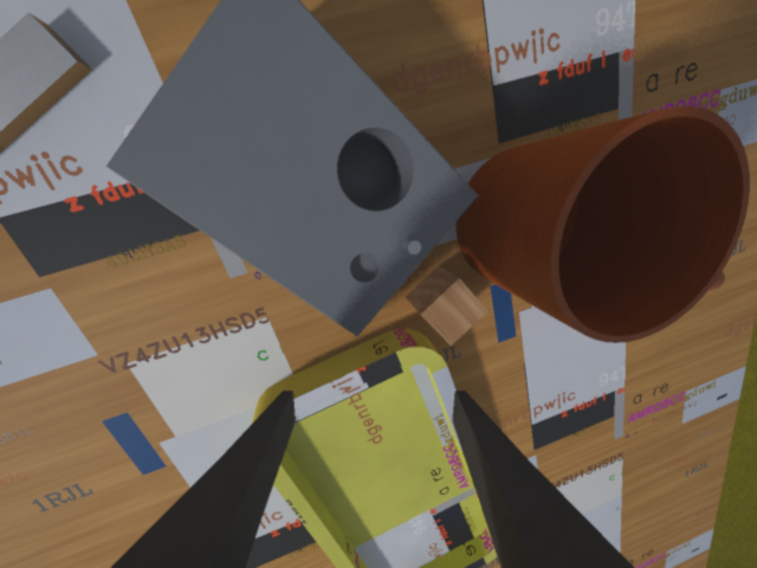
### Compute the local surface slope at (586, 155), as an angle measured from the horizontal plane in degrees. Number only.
90

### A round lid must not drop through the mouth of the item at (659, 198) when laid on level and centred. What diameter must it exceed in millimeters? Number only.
67

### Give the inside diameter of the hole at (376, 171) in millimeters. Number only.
24

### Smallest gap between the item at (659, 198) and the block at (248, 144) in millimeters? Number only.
14

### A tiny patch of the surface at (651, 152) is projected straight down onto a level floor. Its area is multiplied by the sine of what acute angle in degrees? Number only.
2

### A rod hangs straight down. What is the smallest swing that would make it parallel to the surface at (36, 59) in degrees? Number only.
90

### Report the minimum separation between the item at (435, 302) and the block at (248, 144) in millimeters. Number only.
25

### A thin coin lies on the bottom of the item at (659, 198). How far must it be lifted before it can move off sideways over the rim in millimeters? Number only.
62

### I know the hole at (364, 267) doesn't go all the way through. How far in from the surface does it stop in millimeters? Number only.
4

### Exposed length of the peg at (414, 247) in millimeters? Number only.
7

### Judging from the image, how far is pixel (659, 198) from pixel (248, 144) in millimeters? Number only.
151

